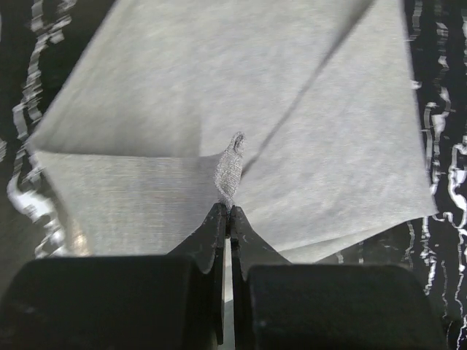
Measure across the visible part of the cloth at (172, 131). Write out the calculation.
Actual size ~ 32.0 cm
Opposite edges: (36, 131), (418, 131)
Size in the image = 418 - 36 = 382 px
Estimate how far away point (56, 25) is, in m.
0.198
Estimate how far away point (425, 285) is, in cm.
28.8
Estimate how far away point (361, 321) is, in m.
0.029
